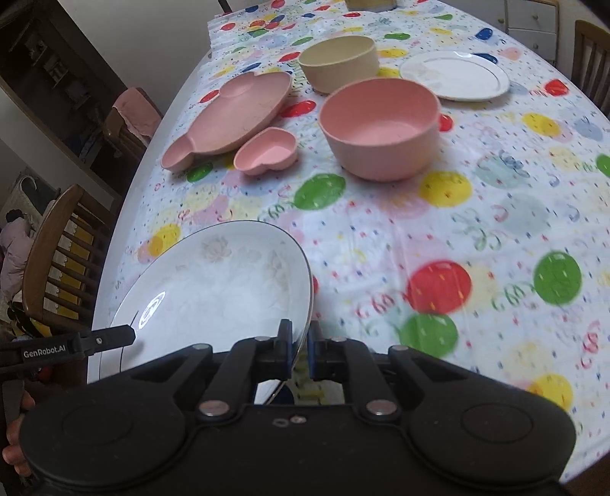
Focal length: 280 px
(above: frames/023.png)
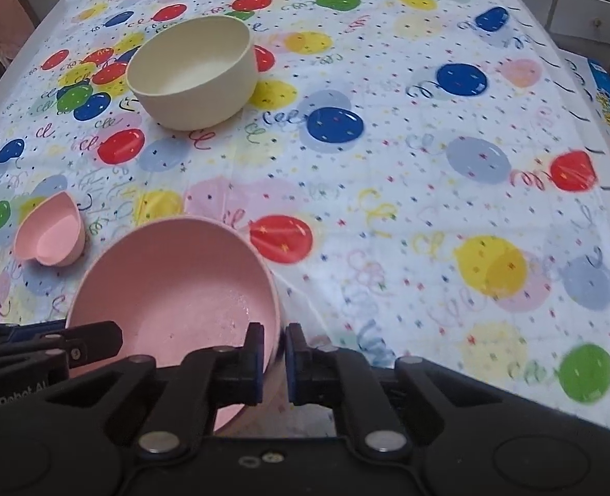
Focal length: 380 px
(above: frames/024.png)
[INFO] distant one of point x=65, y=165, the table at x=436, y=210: point x=65, y=165
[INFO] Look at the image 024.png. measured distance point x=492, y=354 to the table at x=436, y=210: 10 centimetres
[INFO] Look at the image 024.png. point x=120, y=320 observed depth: 18 centimetres
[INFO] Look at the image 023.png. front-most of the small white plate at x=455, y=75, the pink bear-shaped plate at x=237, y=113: the small white plate
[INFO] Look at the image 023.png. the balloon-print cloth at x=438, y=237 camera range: 20 centimetres
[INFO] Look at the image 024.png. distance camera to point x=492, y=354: 21 centimetres
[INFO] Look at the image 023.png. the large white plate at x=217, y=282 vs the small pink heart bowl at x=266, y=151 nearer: the large white plate
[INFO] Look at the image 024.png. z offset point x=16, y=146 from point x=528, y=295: 12 centimetres
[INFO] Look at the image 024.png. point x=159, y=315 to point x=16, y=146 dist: 34 centimetres
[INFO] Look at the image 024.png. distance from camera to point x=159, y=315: 19 centimetres
